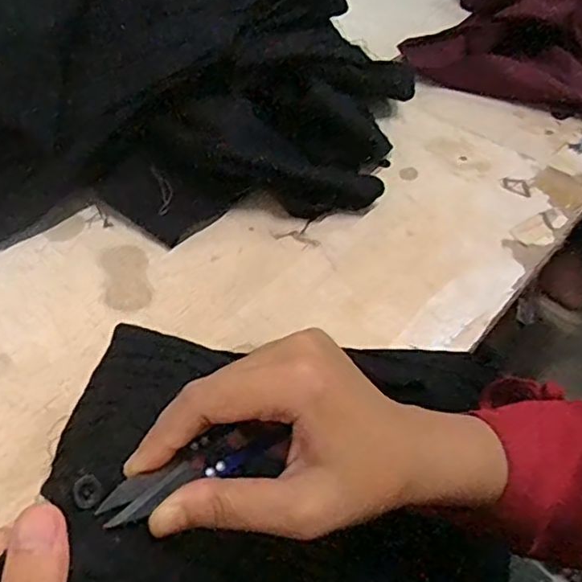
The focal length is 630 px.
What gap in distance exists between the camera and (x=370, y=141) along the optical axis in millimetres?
612

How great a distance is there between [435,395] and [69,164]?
1.164 feet

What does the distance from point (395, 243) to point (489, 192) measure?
122 millimetres

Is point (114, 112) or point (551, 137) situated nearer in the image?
point (114, 112)

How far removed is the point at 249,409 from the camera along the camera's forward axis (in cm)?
23.2

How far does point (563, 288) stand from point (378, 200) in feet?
1.977

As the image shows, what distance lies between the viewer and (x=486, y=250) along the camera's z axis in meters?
0.558

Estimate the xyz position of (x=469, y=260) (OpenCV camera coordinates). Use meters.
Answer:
(0.157, -0.027, 0.547)

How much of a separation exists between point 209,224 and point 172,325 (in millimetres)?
114

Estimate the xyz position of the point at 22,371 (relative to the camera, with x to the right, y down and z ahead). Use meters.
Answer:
(-0.190, 0.057, 0.450)

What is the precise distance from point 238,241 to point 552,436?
304 mm

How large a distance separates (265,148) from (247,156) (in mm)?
18

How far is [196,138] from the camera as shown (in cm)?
55.3

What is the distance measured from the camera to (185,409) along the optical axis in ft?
0.759

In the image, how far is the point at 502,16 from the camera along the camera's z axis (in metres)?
0.823

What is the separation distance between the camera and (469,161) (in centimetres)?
63.9

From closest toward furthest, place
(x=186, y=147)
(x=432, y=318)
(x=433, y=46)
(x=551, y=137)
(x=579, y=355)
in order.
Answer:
1. (x=432, y=318)
2. (x=186, y=147)
3. (x=551, y=137)
4. (x=433, y=46)
5. (x=579, y=355)

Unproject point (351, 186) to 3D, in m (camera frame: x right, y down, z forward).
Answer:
(0.056, -0.097, 0.574)

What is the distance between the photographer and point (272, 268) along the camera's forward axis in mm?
527

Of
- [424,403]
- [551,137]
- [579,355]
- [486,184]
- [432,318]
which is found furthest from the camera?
[579,355]

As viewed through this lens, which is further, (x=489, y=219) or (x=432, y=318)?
(x=489, y=219)

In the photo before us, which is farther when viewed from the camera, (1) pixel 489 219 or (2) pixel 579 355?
(2) pixel 579 355

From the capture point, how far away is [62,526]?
20.9 centimetres
